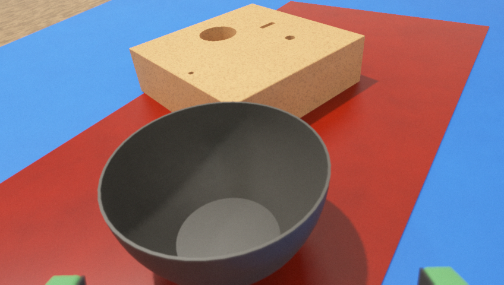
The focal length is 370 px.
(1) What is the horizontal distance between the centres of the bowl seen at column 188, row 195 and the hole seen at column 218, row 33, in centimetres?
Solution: Approx. 20.6 cm
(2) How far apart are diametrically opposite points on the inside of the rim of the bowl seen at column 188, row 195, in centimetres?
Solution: Approx. 11.0 cm
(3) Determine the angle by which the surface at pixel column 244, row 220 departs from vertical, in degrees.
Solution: Approx. 90°
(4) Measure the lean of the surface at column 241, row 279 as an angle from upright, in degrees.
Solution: Approx. 17°
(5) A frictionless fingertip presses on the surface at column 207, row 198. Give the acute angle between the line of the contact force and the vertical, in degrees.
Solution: Approx. 52°
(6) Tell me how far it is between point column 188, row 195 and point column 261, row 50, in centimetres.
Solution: Approx. 14.8 cm
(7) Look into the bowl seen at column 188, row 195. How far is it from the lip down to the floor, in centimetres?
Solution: Approx. 5.8 cm
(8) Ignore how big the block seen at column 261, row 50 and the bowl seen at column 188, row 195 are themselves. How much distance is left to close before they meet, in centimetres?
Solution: Approx. 2.0 cm
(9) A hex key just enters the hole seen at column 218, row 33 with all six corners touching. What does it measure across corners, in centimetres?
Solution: Approx. 3.6 cm
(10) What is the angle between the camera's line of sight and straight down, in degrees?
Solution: Approx. 52°
